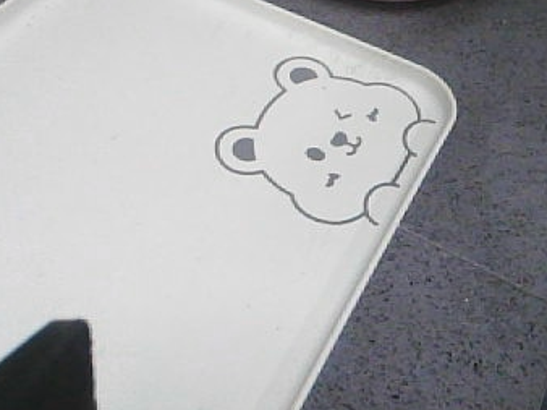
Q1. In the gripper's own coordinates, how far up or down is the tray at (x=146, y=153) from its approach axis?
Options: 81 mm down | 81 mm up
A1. 81 mm down

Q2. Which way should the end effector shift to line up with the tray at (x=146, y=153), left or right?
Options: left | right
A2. left

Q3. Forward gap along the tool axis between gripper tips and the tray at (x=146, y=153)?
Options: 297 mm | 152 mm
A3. 297 mm

